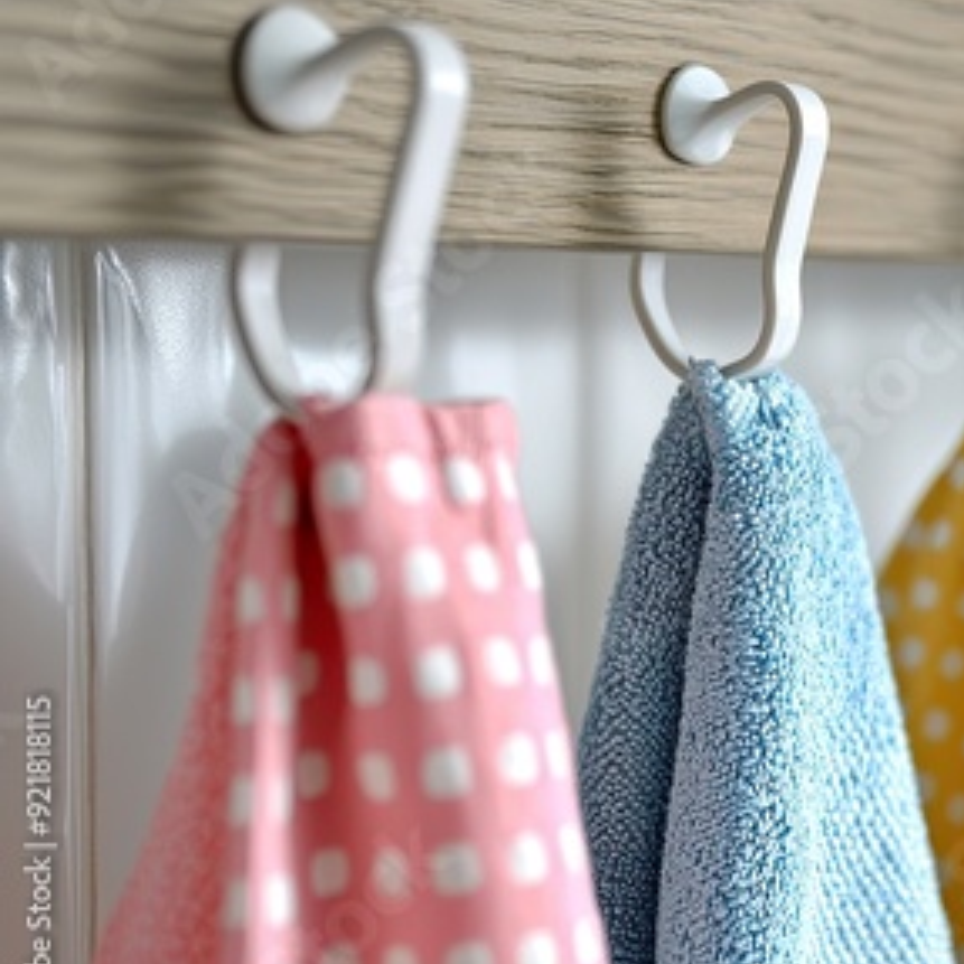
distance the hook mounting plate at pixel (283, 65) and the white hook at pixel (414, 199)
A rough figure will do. 4 centimetres
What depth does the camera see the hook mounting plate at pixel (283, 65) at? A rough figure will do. 64 centimetres
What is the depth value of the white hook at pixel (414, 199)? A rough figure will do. 62 centimetres
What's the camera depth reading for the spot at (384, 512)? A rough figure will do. 61 centimetres
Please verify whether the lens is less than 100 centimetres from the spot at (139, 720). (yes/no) yes
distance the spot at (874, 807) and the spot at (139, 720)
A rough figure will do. 15 centimetres
